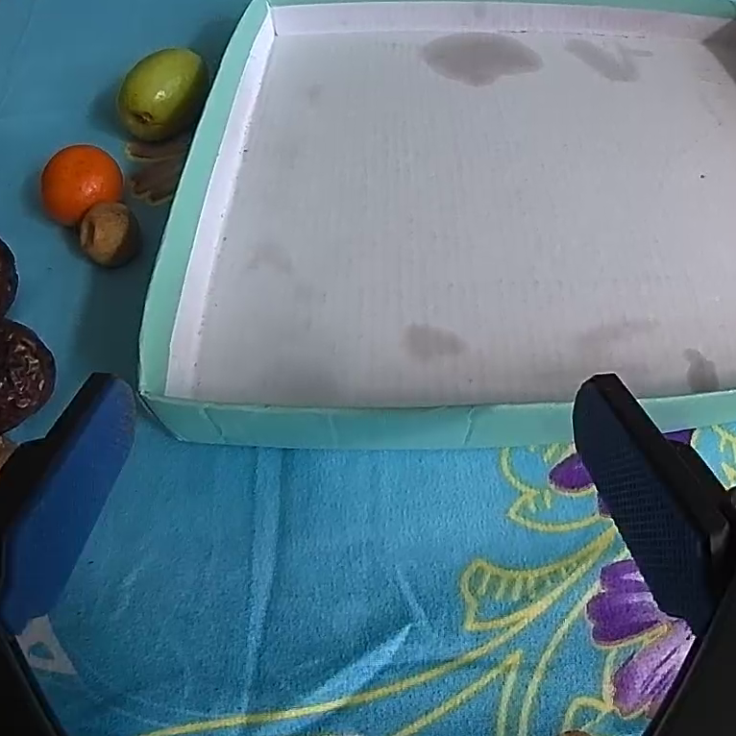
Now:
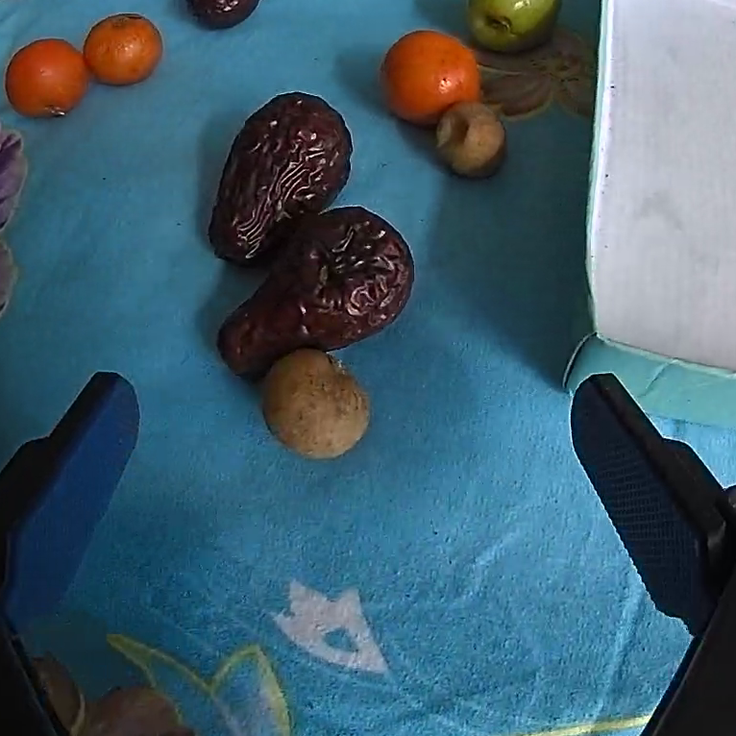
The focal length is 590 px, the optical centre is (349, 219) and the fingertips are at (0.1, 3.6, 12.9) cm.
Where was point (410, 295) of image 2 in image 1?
[55, 377]
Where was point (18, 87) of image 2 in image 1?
out of view
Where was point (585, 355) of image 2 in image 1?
[146, 408]
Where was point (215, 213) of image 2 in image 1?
out of view
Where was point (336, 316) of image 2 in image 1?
out of view
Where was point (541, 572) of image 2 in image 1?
[174, 588]
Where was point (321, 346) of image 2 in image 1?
out of view
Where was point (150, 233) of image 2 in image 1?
out of view
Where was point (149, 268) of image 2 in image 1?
out of view
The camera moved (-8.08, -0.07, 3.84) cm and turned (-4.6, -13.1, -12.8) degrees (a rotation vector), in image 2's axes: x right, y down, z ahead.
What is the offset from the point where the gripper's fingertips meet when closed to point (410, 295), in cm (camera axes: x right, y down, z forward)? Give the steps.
Match in image 1: (55, 377)
Lens distortion: too large to triangulate
Estimated depth ≈ 16.6 cm
Right of the camera = (x - centre x) × depth / focal length = (410 - 349) × 16.6 / 590 = 1.7 cm
Down from the camera = (y - centre y) × depth / focal length = (295 - 219) × 16.6 / 590 = 2.1 cm
From the fingertips = (right, down, depth) - fingertips = (1.7, 2.1, 16.6) - (0.1, 3.6, 12.9) = (1.6, -1.5, 3.7) cm
Would closing now pinch that exact spot? no
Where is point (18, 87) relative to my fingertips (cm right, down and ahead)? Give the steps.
Match in image 1: out of view, so can't triangulate
Estimated depth ≈ 22.5 cm
Right of the camera ≈ -14.5 cm
Down from the camera ≈ -5.8 cm
From the fingertips = (right, down, depth) - fingertips = (-14.5, -5.8, 22.5) - (0.1, 3.6, 12.9) = (-14.6, -9.4, 9.6) cm
Would closing now pinch that exact spot? no
